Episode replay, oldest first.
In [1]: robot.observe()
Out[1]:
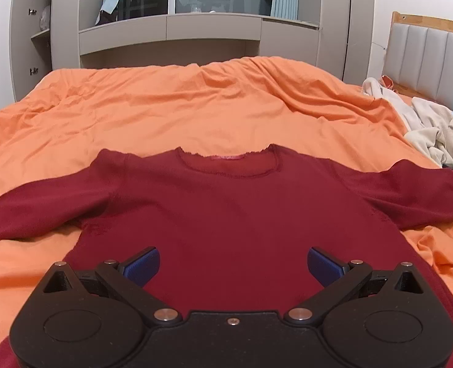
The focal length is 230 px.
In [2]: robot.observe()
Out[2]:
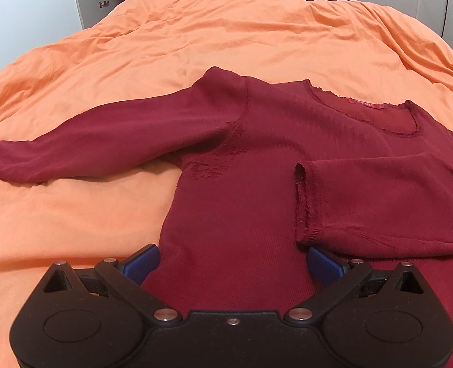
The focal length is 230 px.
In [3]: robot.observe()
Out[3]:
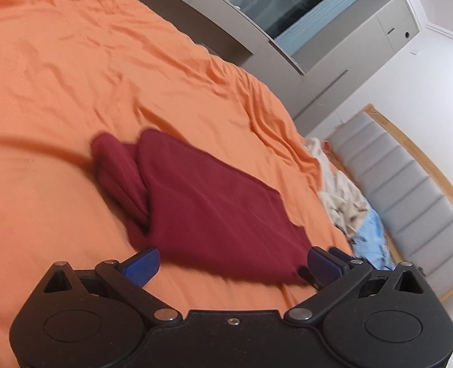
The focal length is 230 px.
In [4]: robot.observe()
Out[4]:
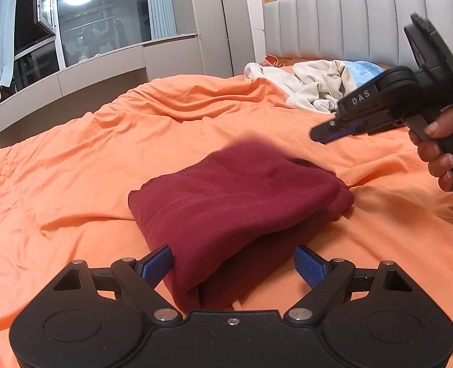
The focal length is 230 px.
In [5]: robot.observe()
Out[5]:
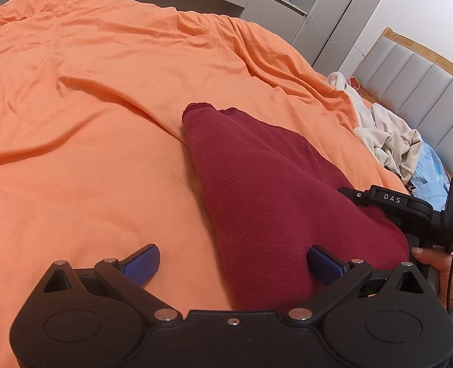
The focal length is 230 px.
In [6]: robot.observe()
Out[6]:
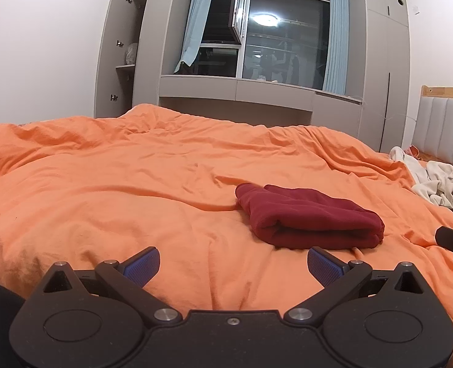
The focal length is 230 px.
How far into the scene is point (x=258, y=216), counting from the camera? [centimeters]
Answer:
Estimated at 27.9 cm.
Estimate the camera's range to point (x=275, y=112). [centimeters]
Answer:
Depth: 195.9 cm.
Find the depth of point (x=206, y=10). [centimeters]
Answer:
The depth is 194.4 cm.
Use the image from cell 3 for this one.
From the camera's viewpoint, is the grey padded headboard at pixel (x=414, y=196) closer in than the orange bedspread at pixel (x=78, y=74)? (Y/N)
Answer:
N
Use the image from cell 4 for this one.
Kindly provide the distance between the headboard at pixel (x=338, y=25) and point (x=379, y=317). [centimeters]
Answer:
Close to 131.4 cm.
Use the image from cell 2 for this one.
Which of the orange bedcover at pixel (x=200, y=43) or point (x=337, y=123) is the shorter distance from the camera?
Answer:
Point (x=337, y=123) is closer.
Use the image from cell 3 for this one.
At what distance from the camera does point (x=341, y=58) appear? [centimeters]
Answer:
167.5 cm or so.
